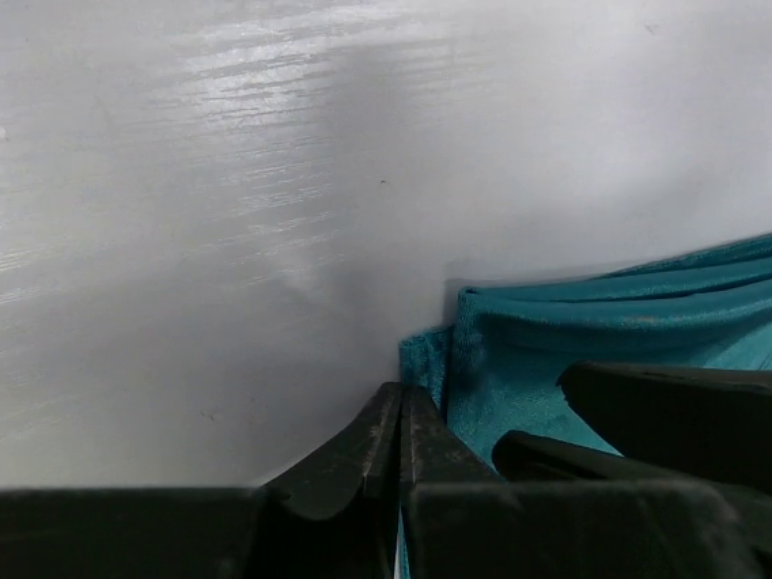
To reach the cloth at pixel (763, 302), the hand has to go right.
The along-axis distance from the fingertips to the cloth works out to 5.2 centimeters.
